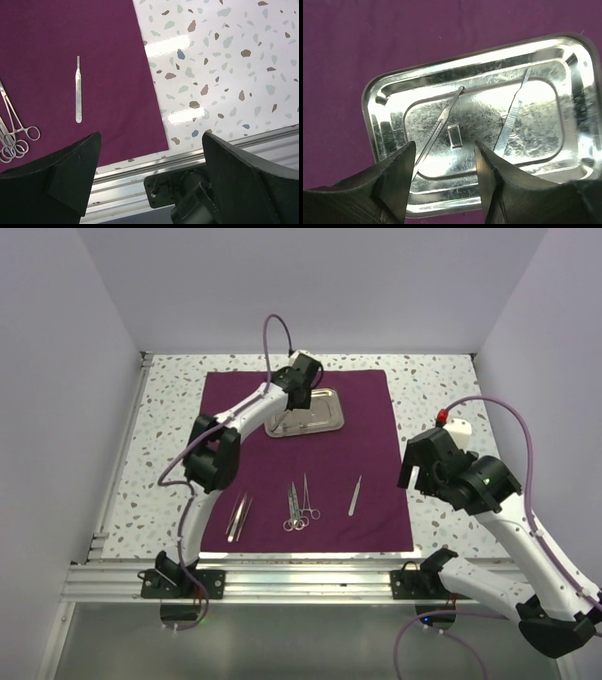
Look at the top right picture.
Right now, the slim instrument at column 440, row 123 is 2.5 inches from the gripper tips.
